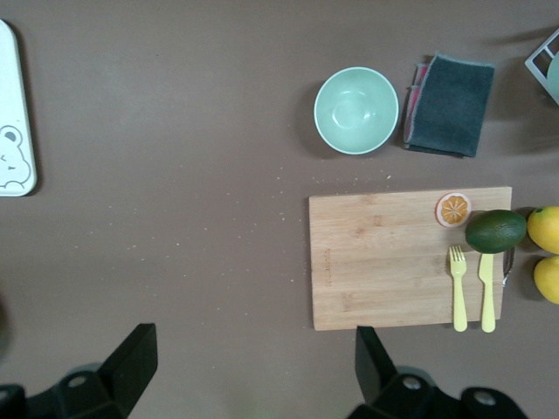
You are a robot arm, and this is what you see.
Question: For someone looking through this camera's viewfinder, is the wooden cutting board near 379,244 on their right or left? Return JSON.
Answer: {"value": "right"}

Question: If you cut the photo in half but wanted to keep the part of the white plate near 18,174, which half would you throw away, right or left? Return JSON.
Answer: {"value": "right"}

